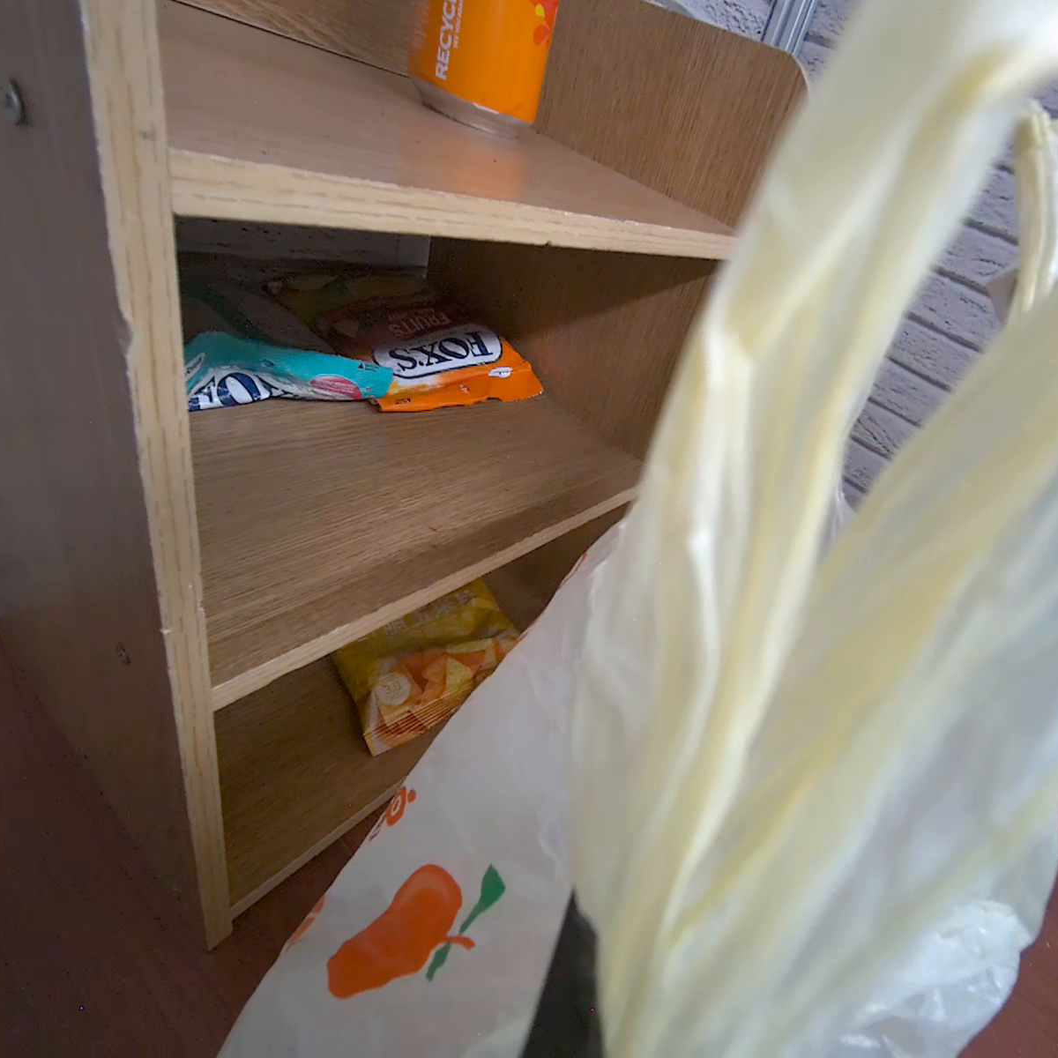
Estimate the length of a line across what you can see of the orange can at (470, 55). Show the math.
Real size ≈ 6.2 cm
Edges: (414, 44), (545, 70)
Apparent size = √((545 - 414)² + (70 - 44)²) = 134 px
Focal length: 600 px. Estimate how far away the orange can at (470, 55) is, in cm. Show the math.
Depth = focal length · real size / apparent size = 600 · 6.2 / 134 = 27.8 cm
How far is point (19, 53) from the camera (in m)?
0.113
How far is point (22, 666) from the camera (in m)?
0.347
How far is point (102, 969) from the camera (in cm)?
27.0
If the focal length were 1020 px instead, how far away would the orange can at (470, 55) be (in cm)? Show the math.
Depth = focal length · real size / apparent size = 1020 · 6.2 / 134 = 47.2 cm
